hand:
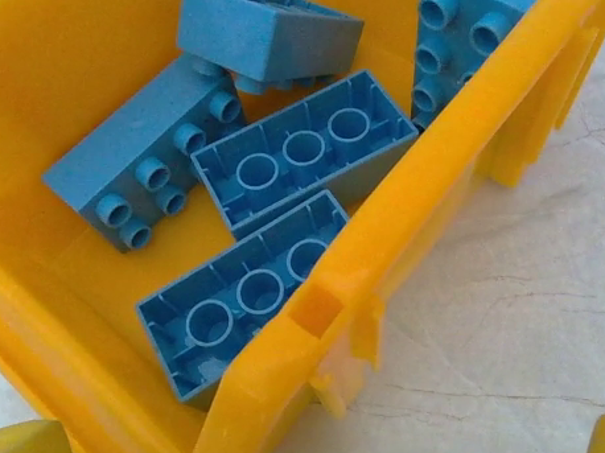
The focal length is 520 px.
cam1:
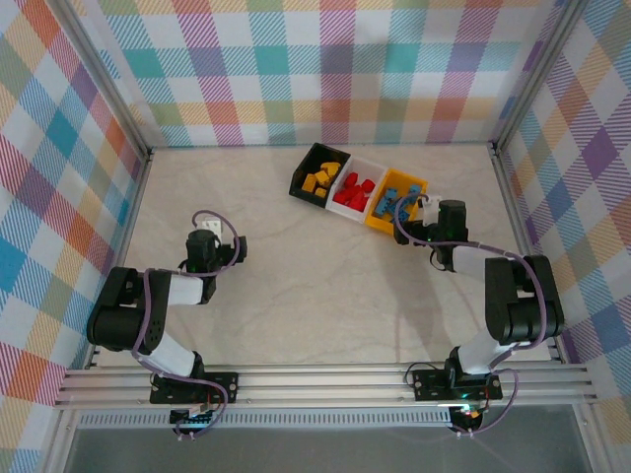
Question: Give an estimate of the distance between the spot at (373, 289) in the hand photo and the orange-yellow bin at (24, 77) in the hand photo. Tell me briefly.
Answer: My estimate is 0.113 m.

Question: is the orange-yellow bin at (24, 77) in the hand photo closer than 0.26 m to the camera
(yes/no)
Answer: yes

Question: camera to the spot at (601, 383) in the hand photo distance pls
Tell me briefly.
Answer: It's 0.140 m away.

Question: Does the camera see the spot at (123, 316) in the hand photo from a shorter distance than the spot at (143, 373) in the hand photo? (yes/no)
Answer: no

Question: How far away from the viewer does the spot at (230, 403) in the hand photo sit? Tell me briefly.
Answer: It's about 0.080 m away.

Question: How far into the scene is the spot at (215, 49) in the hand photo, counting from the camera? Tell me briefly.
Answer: Roughly 0.150 m.

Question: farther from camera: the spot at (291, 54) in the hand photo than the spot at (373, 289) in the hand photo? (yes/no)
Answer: yes

